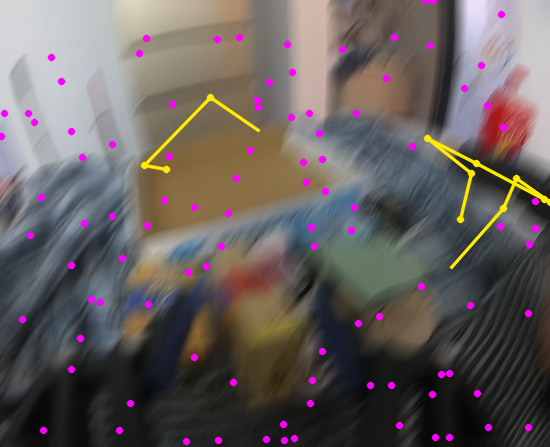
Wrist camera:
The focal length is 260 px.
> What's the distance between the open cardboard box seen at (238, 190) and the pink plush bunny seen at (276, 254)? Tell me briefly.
Approximately 5.6 inches.
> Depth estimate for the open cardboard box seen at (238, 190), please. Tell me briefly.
11.9 inches.
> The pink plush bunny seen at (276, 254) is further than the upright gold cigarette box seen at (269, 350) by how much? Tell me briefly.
The pink plush bunny seen at (276, 254) sits 3.6 inches further back.
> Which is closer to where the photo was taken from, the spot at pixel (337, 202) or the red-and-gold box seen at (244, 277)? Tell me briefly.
I'd say the red-and-gold box seen at (244, 277).
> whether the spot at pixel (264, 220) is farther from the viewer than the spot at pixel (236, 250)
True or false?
True.
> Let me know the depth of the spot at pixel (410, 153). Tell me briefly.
Somewhere near 12.9 inches.
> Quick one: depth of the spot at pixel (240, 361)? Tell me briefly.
Its depth is about 4.5 inches.
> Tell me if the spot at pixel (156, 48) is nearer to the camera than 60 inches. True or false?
True.
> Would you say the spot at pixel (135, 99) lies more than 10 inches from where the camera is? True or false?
True.
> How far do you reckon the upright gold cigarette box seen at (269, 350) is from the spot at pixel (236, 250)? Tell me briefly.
~2.9 inches
